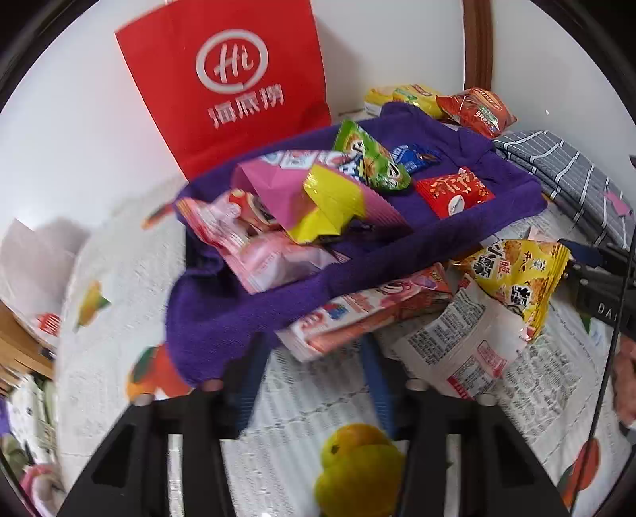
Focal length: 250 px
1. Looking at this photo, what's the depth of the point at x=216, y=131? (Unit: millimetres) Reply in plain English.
The point at x=216, y=131 appears at a camera distance of 248 millimetres.
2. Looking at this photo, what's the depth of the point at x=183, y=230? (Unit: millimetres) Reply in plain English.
The point at x=183, y=230 appears at a camera distance of 247 millimetres.
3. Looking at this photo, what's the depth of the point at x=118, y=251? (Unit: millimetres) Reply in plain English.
The point at x=118, y=251 appears at a camera distance of 261 millimetres.
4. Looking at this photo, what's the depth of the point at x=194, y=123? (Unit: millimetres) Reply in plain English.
The point at x=194, y=123 appears at a camera distance of 226 millimetres.
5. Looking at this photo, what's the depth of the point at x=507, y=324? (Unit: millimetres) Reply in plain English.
The point at x=507, y=324 appears at a camera distance of 118 millimetres.
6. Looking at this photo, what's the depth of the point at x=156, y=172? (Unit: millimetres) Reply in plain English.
The point at x=156, y=172 appears at a camera distance of 340 millimetres.
